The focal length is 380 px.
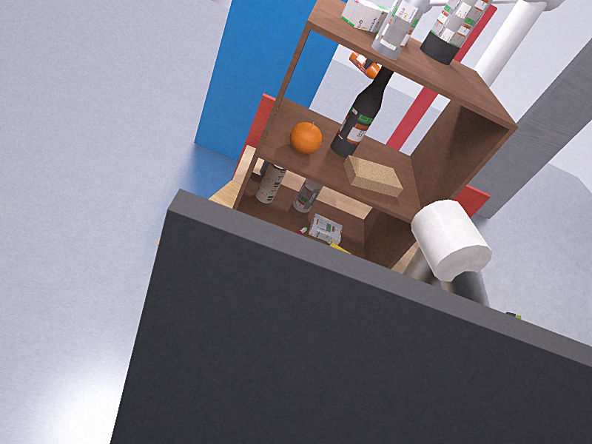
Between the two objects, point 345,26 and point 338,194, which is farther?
point 338,194

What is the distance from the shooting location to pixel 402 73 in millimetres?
646

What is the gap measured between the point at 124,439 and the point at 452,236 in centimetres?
55.0

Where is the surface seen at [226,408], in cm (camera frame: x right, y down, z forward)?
(-6.7, 17.7, 35.8)

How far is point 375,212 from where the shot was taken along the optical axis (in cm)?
117.4

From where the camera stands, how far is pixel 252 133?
1323 millimetres

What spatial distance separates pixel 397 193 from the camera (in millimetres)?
873

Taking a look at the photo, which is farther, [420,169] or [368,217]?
[368,217]

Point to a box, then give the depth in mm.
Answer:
(372, 176), 848 mm

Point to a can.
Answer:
(270, 183)

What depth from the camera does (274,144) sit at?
831mm

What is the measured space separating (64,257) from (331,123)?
48.32 inches

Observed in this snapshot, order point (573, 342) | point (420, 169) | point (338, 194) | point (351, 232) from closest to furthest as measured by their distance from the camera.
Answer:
point (573, 342) → point (420, 169) → point (351, 232) → point (338, 194)

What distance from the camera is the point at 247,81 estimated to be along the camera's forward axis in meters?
2.135

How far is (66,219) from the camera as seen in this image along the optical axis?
1.659 meters

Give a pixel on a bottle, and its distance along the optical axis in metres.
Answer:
(361, 115), 0.845 metres

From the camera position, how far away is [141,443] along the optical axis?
444 mm

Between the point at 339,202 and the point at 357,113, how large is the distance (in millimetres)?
478

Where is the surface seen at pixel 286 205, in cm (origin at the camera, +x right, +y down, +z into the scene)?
(-2.8, -5.1, 114.3)

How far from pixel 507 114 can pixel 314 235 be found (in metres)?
0.566
